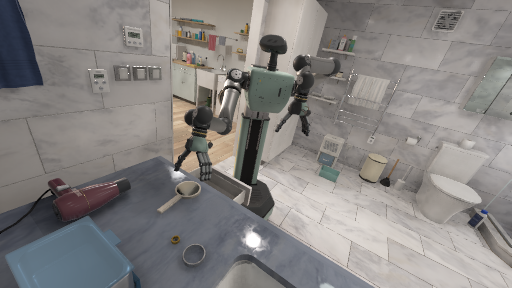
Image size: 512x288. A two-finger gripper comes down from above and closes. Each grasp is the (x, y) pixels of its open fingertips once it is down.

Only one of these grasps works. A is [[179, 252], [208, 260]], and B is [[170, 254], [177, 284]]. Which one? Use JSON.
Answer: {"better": "A", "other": "misses"}

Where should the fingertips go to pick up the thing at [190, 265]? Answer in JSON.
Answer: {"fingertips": [[177, 258], [209, 254]]}

